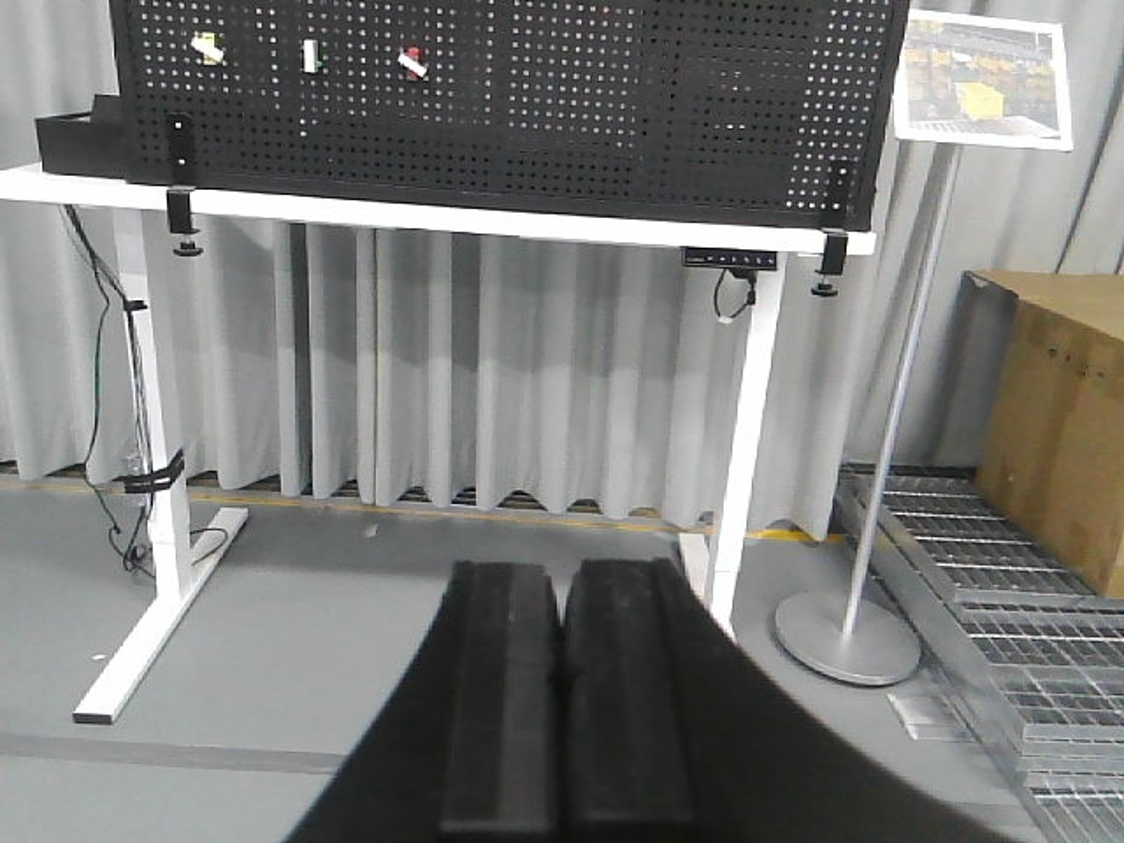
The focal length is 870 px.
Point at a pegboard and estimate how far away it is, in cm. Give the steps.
Position in the image: (654, 109)
Endpoints: (127, 115), (886, 115)
Size in pixels = 886 − 127 = 759 px
Real size ≈ 97.6 cm
Depth = focal length × real size ÷ size in pixels = 870 × 97.6 ÷ 759 = 111.9 cm
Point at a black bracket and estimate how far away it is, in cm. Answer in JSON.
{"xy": [158, 482], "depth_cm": 155.8}
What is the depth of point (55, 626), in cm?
160.0
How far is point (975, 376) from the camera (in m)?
2.156
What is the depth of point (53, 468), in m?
2.096
